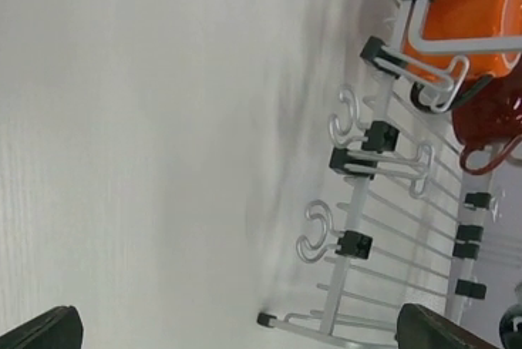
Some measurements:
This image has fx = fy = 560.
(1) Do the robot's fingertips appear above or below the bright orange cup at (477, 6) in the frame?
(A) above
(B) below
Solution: B
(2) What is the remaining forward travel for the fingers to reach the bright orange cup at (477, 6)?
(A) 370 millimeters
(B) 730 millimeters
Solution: A
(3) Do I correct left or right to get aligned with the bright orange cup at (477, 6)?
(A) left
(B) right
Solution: B
